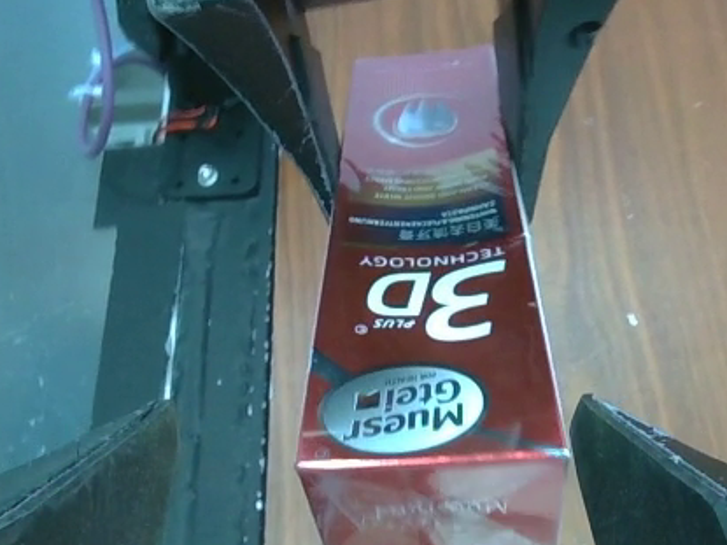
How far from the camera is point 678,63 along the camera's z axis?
50.3cm

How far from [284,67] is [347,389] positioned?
0.082m

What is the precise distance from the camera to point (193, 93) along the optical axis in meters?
0.501

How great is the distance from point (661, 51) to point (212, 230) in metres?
0.348

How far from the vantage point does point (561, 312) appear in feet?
1.409

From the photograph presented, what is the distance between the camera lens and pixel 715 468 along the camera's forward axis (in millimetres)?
98

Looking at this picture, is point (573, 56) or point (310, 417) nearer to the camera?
point (310, 417)

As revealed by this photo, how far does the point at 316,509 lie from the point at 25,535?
0.248ft

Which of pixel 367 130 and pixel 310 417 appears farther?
pixel 367 130

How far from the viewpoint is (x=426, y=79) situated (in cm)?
26.0

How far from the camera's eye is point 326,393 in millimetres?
156

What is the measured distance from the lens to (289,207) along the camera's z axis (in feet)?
1.589

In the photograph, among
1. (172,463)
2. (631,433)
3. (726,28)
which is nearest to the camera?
(631,433)

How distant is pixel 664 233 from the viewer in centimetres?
44.6

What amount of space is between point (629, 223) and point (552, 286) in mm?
69

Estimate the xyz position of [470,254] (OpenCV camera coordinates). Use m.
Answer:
(0.029, -0.005, 0.188)

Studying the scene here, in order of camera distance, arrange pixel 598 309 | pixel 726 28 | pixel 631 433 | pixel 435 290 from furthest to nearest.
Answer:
1. pixel 726 28
2. pixel 598 309
3. pixel 435 290
4. pixel 631 433

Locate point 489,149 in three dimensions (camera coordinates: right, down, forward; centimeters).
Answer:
(4.0, -3.9, 22.2)

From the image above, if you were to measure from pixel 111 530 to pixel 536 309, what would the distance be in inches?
4.22

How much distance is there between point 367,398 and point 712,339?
33.5cm

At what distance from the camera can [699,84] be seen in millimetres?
493

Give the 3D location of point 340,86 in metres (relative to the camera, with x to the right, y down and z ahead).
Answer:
(-0.017, -0.137, 0.526)
